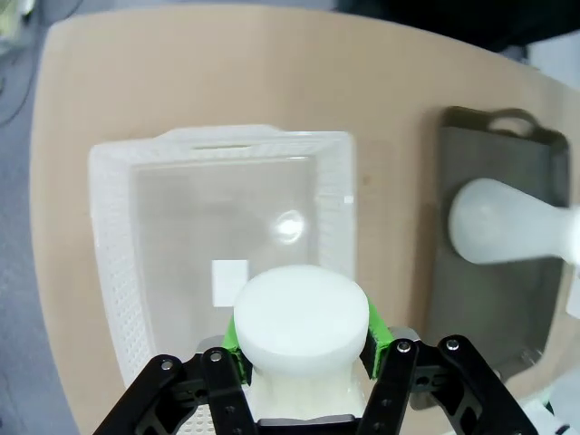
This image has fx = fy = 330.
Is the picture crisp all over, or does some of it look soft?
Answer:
Much of it looks soft and slightly blurry, especially toward the edges.
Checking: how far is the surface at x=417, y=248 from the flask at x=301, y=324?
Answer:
My estimate is 28.5 cm.
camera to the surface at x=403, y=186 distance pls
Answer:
34.7 cm or so.
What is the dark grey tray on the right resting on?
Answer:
It is resting on the tan tabletop.
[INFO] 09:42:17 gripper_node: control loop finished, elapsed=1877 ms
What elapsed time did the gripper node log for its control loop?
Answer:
1877 ms
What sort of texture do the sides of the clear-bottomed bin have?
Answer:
A woven, basket-like grid
